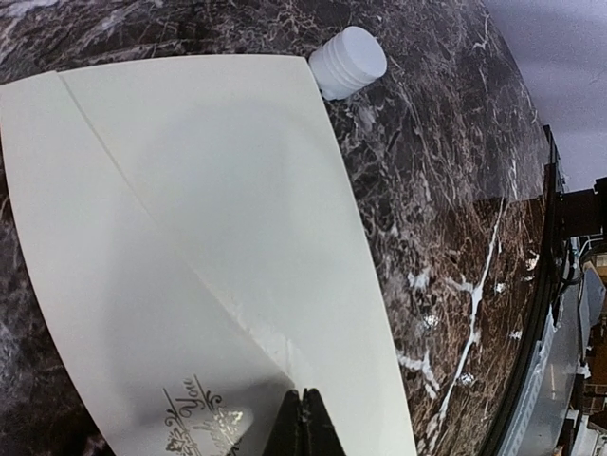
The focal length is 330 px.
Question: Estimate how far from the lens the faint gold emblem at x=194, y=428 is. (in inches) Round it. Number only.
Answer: 3

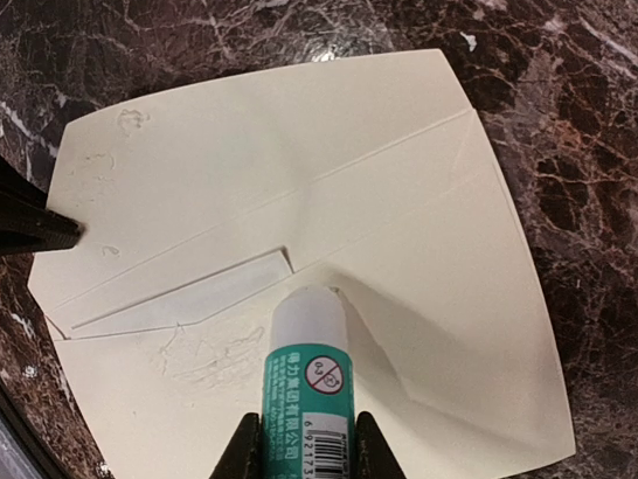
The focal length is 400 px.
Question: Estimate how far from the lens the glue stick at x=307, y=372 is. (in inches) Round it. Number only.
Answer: 4

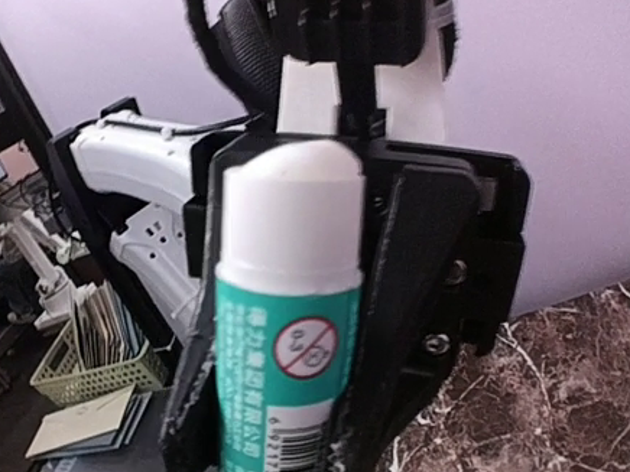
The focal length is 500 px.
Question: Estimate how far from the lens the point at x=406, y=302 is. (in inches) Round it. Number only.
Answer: 4

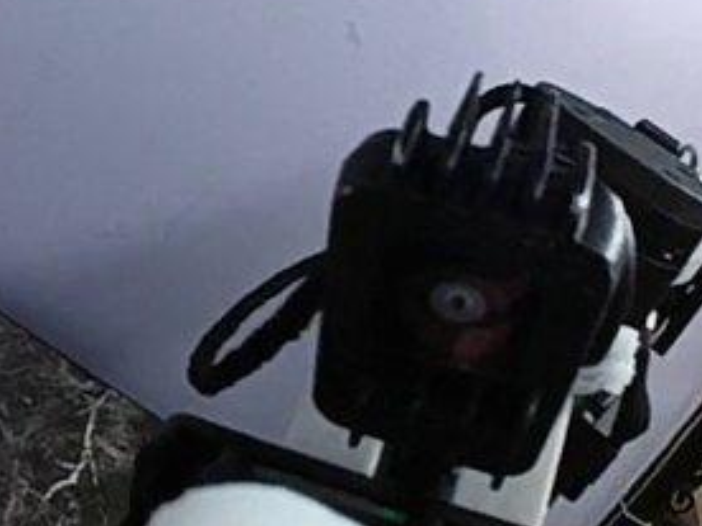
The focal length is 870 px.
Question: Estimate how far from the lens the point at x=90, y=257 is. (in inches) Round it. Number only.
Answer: 33

